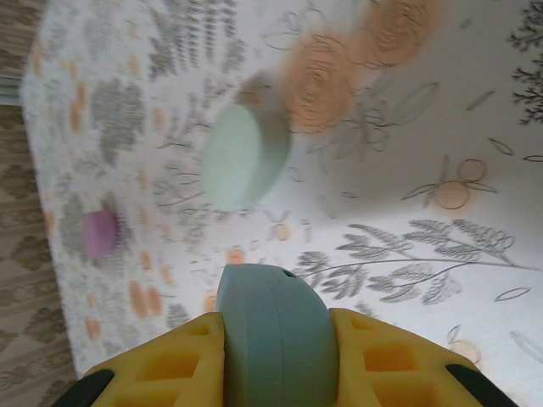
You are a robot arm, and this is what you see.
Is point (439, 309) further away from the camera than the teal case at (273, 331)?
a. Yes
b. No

a

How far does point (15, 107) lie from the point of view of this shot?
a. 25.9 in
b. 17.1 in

a

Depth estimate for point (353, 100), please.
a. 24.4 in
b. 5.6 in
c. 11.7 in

b

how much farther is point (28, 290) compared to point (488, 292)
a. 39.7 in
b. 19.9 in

b

